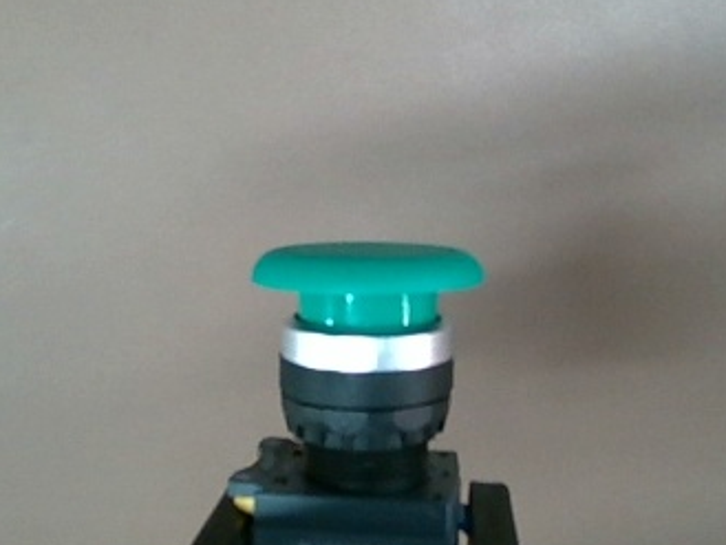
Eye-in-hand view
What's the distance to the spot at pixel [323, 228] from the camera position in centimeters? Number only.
37.4
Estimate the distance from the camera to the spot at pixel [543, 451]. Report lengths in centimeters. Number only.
37.1
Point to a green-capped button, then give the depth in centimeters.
[371, 351], 13.9 cm
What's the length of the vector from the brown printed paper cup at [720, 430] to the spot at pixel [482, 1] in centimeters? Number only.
not in view
